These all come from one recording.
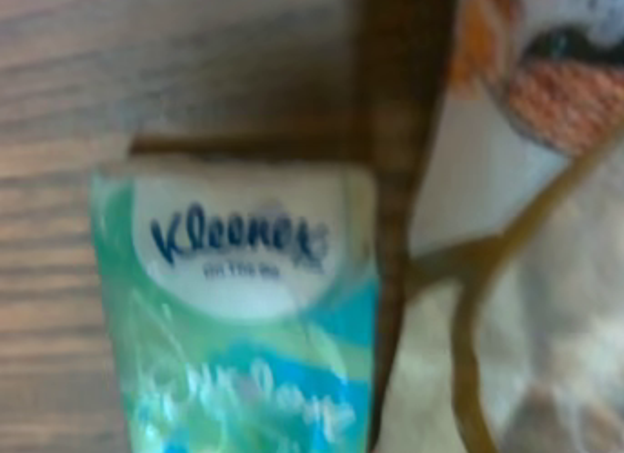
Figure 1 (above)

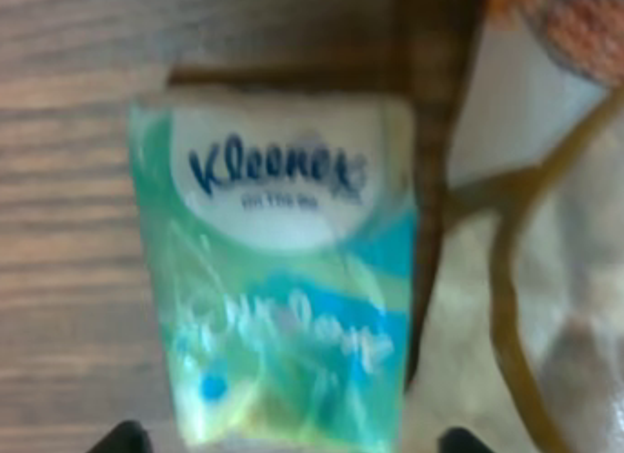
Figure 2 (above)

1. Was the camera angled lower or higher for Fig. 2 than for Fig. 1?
Lower.
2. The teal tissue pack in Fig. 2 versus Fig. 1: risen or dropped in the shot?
Risen.
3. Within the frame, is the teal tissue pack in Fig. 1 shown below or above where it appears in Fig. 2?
Below.
